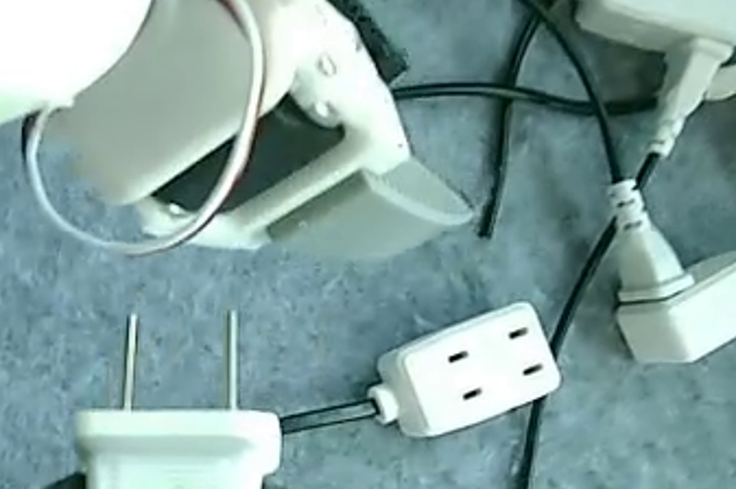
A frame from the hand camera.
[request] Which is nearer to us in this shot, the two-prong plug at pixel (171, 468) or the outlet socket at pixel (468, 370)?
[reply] The two-prong plug is in front.
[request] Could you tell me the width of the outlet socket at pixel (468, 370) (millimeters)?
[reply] Something like 29 mm.
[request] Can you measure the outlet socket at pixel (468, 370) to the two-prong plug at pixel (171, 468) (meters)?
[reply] The distance is about 0.185 m.
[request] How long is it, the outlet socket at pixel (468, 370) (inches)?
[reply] Somewhere around 2.2 in.
